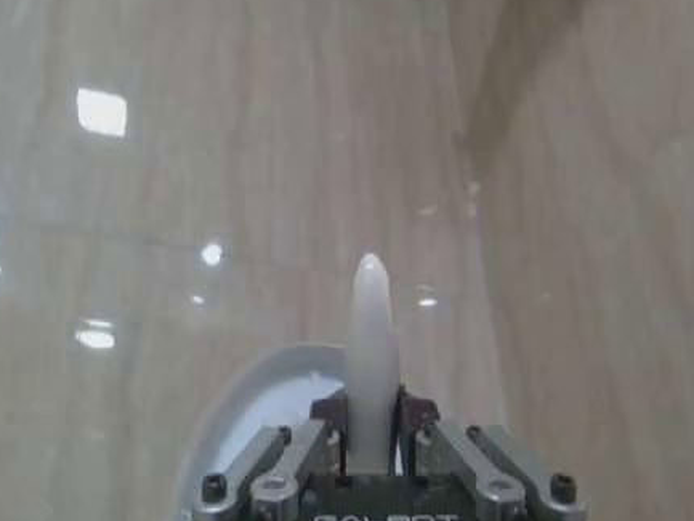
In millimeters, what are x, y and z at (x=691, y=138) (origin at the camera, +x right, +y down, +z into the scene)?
(492, -131, 729)

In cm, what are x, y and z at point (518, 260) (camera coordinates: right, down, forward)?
(34.8, -0.1, 105.4)

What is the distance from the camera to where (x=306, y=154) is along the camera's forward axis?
1.089 m

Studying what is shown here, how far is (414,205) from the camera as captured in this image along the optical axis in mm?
1149

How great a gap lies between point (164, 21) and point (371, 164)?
0.486m

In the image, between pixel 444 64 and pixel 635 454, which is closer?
pixel 635 454

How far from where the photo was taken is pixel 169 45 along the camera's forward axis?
1.056 metres

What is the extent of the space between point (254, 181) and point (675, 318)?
2.412ft

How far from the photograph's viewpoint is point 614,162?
0.852 meters

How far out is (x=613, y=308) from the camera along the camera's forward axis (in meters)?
0.834

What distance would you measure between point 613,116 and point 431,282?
0.417 m

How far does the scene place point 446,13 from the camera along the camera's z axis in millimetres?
1414

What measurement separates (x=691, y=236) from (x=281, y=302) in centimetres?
65.4

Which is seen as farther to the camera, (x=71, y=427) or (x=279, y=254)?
(x=279, y=254)

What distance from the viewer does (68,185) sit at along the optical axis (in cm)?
87.3

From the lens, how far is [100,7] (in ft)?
3.362

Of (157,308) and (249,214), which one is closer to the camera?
(157,308)
